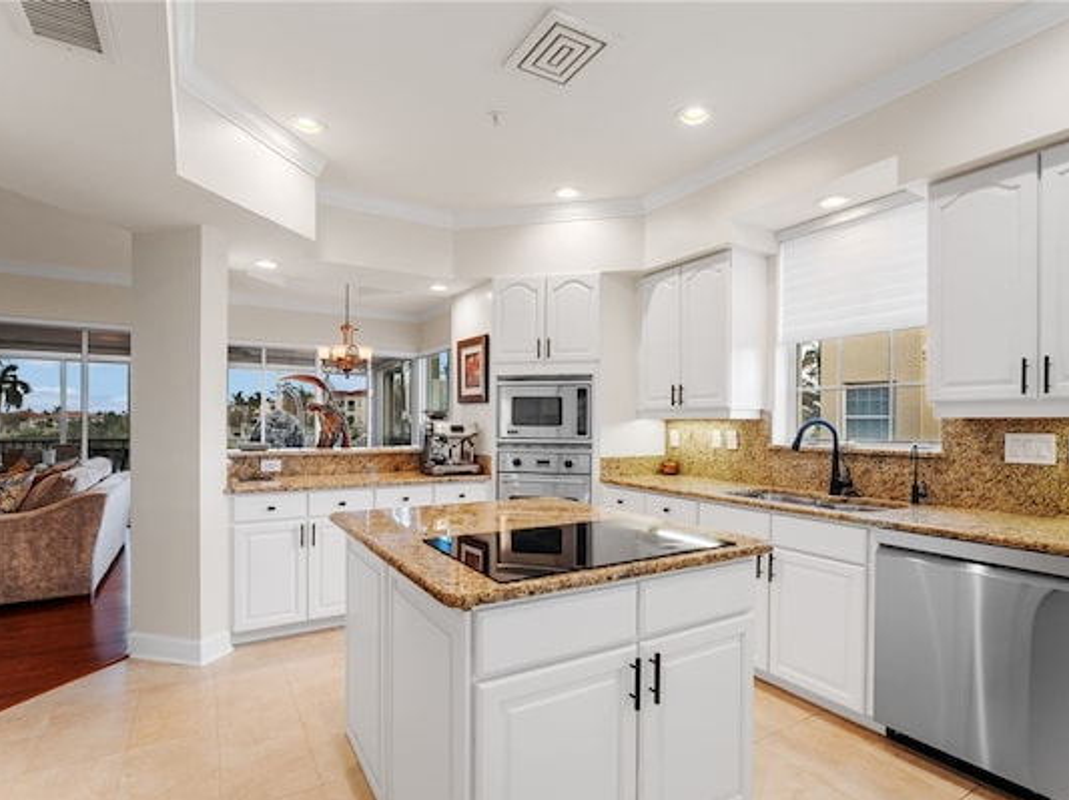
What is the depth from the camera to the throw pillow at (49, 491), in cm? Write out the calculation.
Opposite edges: (21, 505), (73, 485)
Actual size across the line of sight ≈ 40.4 cm
Size in the image = √((73 − 21)² + (505 − 485)²) = 56 px
Focal length ≈ 590 px
Depth = focal length × actual size ÷ size in the image = 590 × 40.4 ÷ 56 = 425.6 cm
